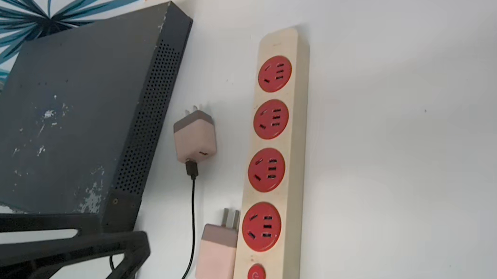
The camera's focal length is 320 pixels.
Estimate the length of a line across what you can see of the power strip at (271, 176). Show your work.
Physical size ≈ 5.0 cm
Edge pixels: (247, 175), (303, 178)
Apparent size = √((303 - 247)² + (178 - 175)²) = 56 px
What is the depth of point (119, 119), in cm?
39.5
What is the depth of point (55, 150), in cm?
44.8
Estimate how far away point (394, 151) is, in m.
0.26
